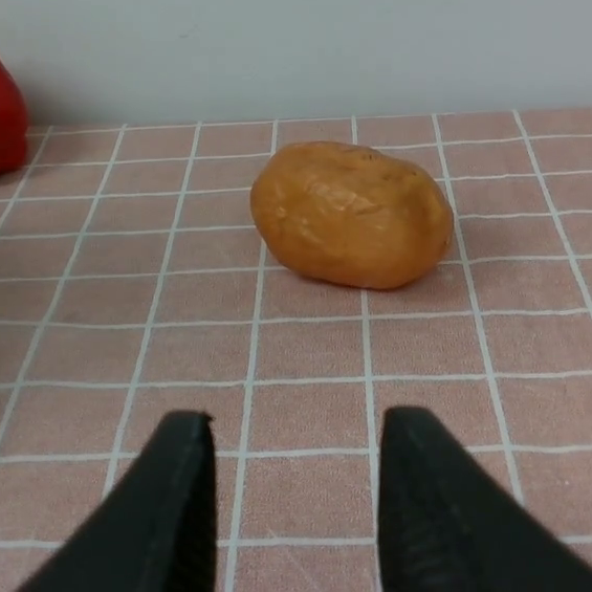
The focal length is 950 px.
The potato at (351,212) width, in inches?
2.4 inches
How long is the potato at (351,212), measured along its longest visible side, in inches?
3.6 inches
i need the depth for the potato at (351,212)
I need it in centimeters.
39.0 centimeters
